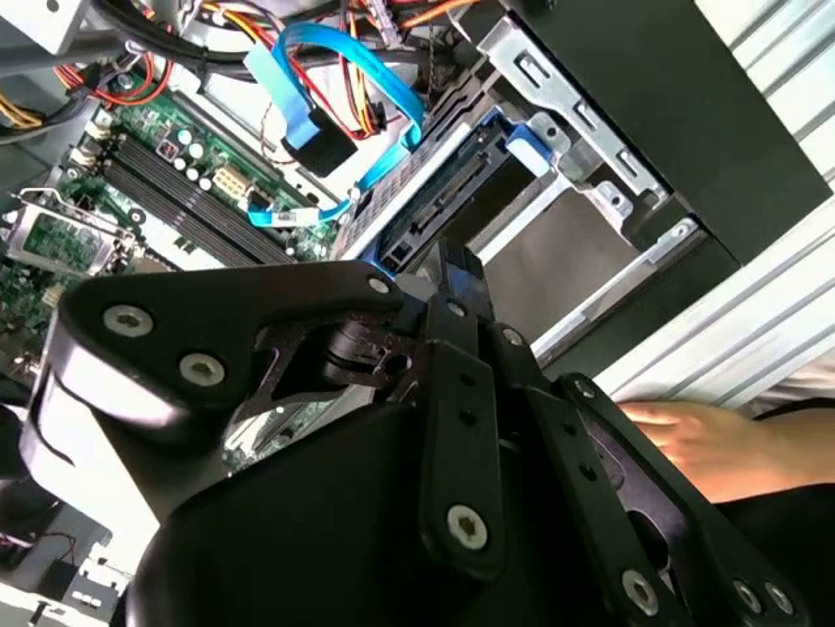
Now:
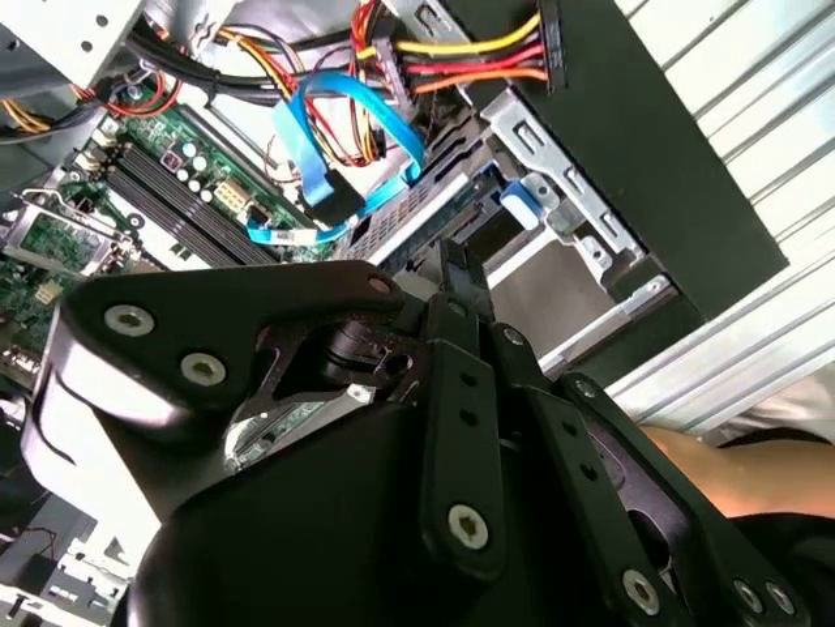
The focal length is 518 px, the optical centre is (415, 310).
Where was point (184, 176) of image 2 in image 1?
[181, 165]
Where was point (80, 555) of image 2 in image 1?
[102, 560]
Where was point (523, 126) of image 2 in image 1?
[526, 57]
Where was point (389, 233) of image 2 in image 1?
[391, 197]
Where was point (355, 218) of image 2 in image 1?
[357, 193]
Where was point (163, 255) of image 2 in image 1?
[167, 250]
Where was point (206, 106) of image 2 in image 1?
[199, 91]
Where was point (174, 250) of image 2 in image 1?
[177, 243]
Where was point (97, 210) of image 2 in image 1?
[97, 208]
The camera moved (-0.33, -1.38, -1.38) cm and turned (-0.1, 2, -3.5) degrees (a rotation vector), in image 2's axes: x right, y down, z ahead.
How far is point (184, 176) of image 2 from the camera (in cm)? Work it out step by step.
In image 1: (181, 165)
Lens distortion: small
Without the rotation = (181, 165) rotated by (0.1, -2, 3.5) degrees = (168, 147)
Shift in y = 147 - 176 = -29 px
Pixels from centre = 147 - 310 = -163 px
Depth = (focal length * move down - pixels from centre * move ahead) / shift = (518 * (-1.38) - (-163) * (-1.38)) / (-29) = (-714.84 - 224.94) / (-29) = -939.78 / (-29) = 32.4 cm
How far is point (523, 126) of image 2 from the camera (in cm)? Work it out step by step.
In image 1: (526, 57)
Lens distortion: small
Without the rotation = (526, 57) rotated by (0.1, -2, 3.5) degrees = (522, 64)
Shift in y = 64 - 126 = -62 px
Pixels from centre = 64 - 310 = -246 px
Depth = (focal length * move down - pixels from centre * move ahead) / shift = (518 * (-1.38) - (-246) * (-1.38)) / (-62) = (-714.84 - 339.48) / (-62) = -1054.32 / (-62) = 17.0 cm
